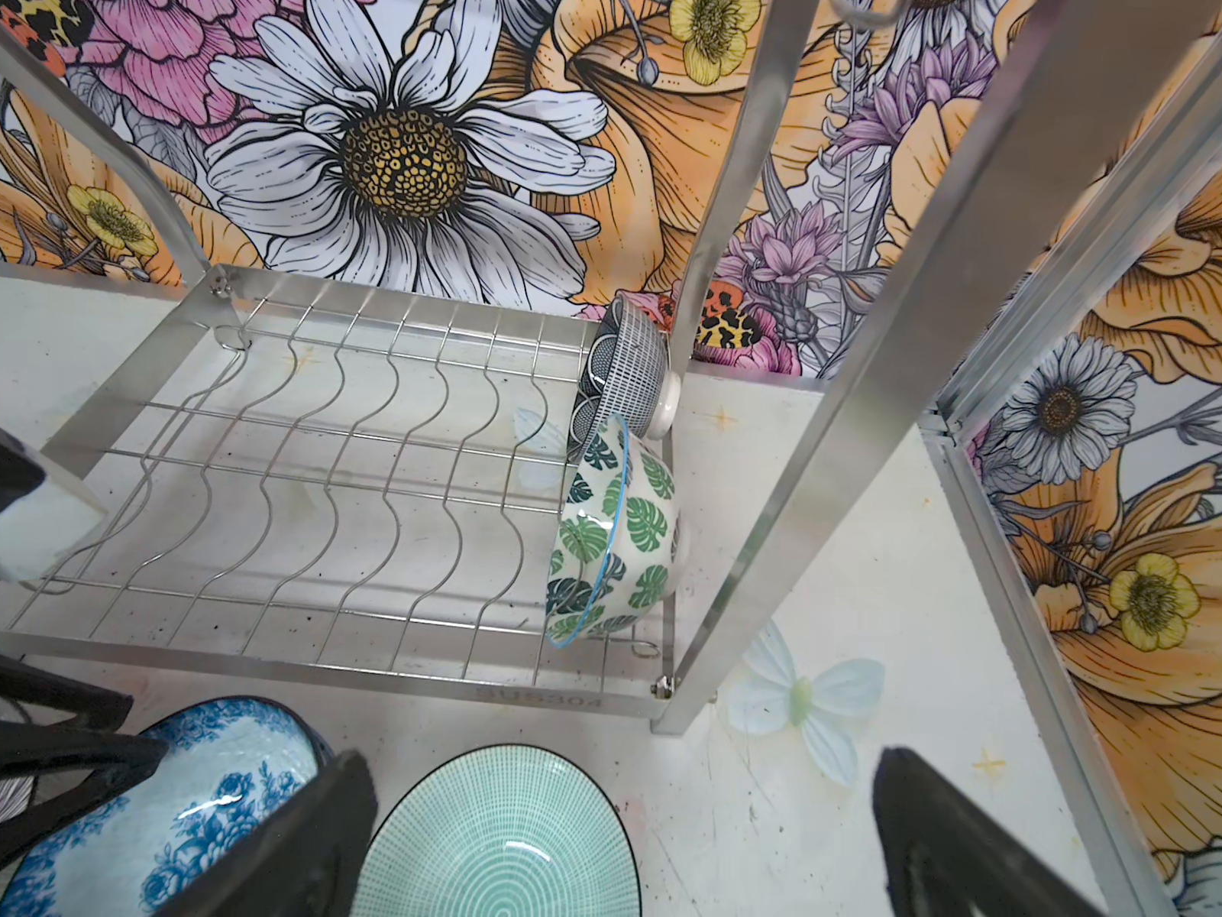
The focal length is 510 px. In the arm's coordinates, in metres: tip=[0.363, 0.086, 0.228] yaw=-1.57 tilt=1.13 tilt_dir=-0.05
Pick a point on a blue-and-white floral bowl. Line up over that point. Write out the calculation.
Blue-and-white floral bowl: at (121, 861)
Spot straight below the gripper: (574, 858)
Offset right in the picture ~ -0.193 m
Offset up in the picture ~ -0.001 m
Picture right, in the arm's axes = (cos(yaw), sin(yaw)) = (cos(-1.57), sin(-1.57)) = (0.001, -1.000)
Picture up, in the arm's axes = (-sin(yaw), cos(yaw)) = (1.000, 0.001)
Move = offset right * picture right + offset up * picture up = -0.193 * (0.001, -1.000) + (-0.001) * (1.000, 0.001) = (-0.001, 0.193) m
Target = tip + move = (0.363, 0.086) + (-0.001, 0.193) = (0.362, 0.279) m
Distance to move = sqrt((-0.001)**2 + 0.193**2) = 0.193 m
Lined up before moving (within 0.02 m)? 0.193 >= 0.02, so no
